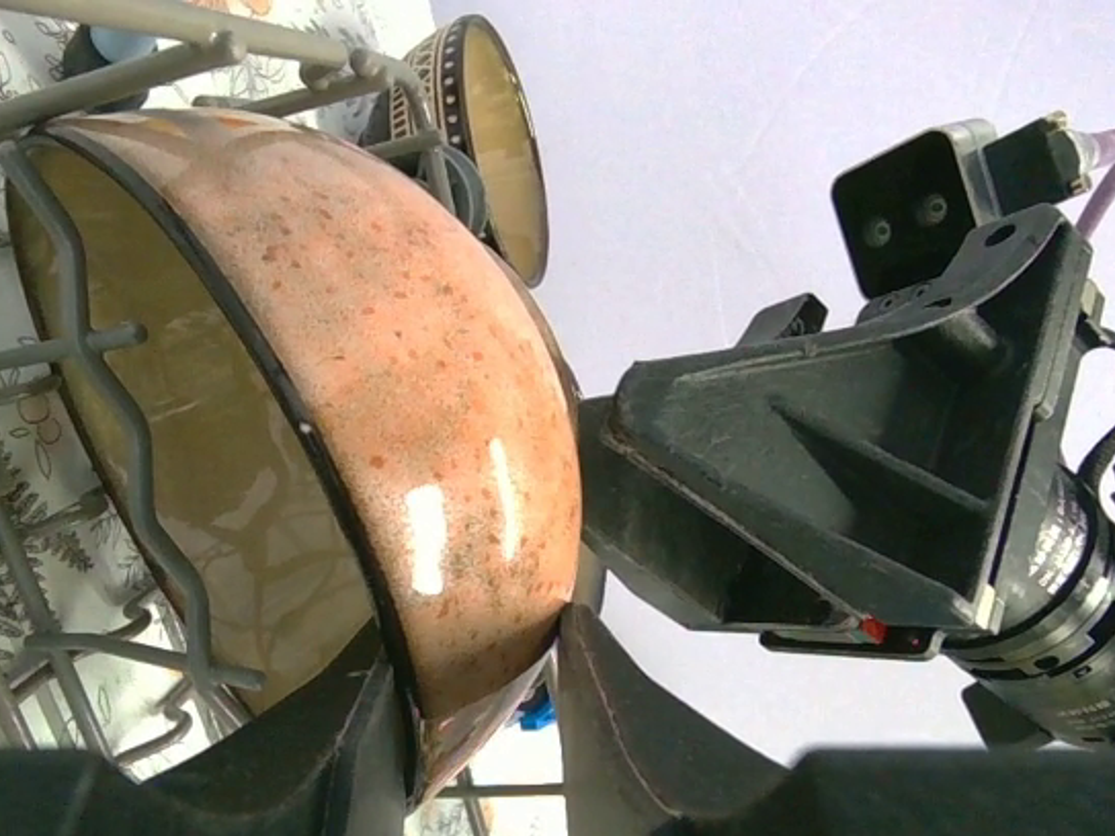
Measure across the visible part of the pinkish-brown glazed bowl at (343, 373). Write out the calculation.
Actual span ~ 9.9 cm
Edges: (239, 113), (475, 749)
Span in the image = sqrt((475 - 239)**2 + (749 - 113)**2) = 678 px
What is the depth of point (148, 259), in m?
0.175
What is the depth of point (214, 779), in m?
0.075
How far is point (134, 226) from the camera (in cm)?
16.9
